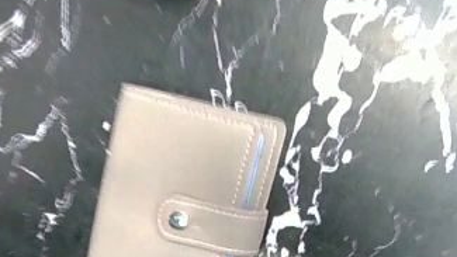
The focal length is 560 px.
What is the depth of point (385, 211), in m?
0.25
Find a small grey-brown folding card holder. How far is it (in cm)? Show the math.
Pixel: (189, 172)
Edges: (99, 195), (263, 232)
Size in pixels = sqrt((263 - 99)**2 + (232 - 195)**2) = 168 px
Physical size ~ 8.1 cm
Distance = focal length * physical size / size in pixels = 560 * 8.1 / 168 = 27.0 cm
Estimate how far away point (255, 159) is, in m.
0.24
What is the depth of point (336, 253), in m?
0.26
